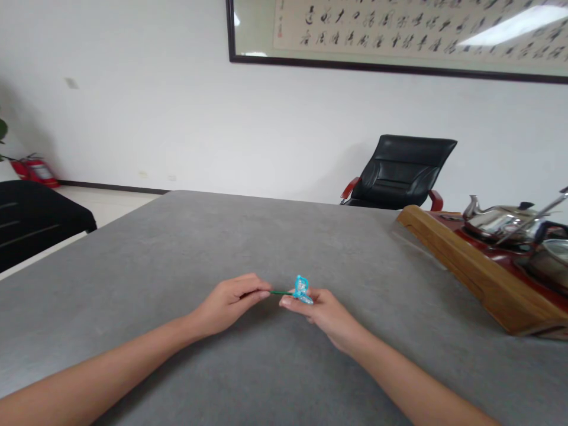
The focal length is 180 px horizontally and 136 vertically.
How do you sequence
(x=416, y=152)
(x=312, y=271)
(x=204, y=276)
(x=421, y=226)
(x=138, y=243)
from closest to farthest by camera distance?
(x=204, y=276) < (x=312, y=271) < (x=138, y=243) < (x=421, y=226) < (x=416, y=152)

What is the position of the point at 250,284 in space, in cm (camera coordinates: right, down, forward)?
(-5.1, 14.2, 27.5)

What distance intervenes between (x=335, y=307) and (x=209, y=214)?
0.526 meters

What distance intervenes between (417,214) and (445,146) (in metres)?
1.242

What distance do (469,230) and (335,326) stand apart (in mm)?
581

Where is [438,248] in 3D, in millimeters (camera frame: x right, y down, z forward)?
(418, 126, 508)

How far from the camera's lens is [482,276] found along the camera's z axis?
1.282 ft

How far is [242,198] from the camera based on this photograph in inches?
31.73

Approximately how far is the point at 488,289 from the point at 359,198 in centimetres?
133.5

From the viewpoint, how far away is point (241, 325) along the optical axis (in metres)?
0.296

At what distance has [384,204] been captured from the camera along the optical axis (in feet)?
5.029

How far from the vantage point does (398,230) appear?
2.054ft

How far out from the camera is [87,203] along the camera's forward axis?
7.330ft

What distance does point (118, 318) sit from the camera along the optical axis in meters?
0.297

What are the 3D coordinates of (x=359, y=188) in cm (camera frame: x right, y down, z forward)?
(66.5, -28.2, 163.5)

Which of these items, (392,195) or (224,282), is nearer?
(224,282)

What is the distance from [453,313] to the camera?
0.364 meters

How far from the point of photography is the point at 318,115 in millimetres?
1932

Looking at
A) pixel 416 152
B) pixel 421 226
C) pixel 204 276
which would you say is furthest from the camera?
pixel 416 152

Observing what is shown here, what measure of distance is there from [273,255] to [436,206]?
1.282 metres

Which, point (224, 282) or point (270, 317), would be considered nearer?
point (224, 282)

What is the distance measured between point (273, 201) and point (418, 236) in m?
0.544

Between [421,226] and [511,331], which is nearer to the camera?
[511,331]
